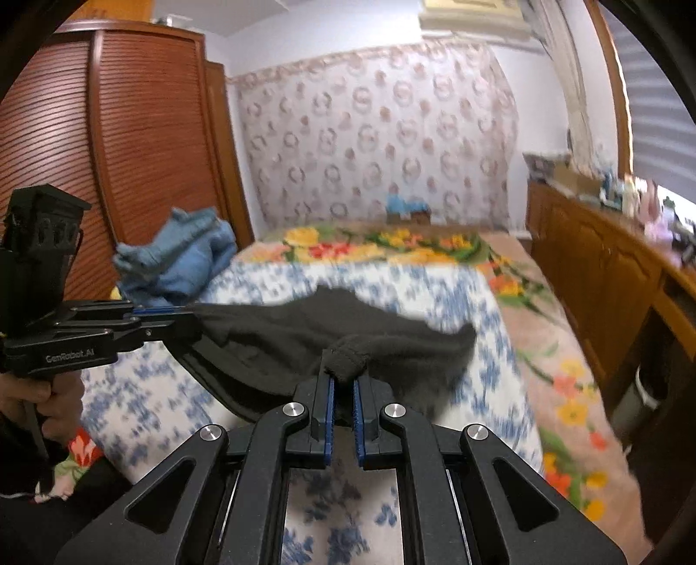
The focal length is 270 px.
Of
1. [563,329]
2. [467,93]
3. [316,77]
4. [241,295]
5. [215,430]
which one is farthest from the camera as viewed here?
[316,77]

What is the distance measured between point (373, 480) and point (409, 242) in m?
1.227

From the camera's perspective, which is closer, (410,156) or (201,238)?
(201,238)

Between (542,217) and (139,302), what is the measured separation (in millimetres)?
2212

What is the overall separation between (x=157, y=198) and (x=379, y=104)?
1.684 meters

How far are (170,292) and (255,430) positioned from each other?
0.439 m

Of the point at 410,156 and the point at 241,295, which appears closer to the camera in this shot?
the point at 241,295

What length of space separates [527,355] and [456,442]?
681 millimetres

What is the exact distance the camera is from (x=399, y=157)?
1.881m

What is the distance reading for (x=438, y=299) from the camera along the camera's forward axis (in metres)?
0.376

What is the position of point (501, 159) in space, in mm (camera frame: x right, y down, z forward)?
(1233, -989, 1610)

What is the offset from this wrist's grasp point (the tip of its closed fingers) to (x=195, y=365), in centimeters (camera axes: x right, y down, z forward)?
(-9.8, 1.5, 2.6)

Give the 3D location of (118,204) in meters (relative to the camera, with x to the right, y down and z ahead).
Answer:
(-0.868, -0.327, 0.738)

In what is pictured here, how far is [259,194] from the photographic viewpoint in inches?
91.45

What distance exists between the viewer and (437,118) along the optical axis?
1.634 meters

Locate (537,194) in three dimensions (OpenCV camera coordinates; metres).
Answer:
(1.481, -0.708, 1.533)

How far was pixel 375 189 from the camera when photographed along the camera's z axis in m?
2.061

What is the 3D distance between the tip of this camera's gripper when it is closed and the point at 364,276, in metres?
0.344

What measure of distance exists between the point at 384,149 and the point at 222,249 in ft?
5.762

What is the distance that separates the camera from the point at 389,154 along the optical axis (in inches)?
74.33

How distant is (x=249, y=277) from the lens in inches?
20.77

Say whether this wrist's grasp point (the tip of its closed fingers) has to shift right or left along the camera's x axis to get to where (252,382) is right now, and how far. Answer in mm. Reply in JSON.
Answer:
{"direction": "left", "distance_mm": 50}

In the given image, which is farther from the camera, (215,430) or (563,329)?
(563,329)

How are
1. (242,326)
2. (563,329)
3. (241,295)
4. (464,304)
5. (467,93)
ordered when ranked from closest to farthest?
(242,326)
(464,304)
(241,295)
(563,329)
(467,93)

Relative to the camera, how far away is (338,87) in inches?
66.38

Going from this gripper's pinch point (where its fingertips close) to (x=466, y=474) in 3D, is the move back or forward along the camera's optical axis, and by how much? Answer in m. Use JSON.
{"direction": "back", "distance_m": 0.075}

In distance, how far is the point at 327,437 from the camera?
70mm
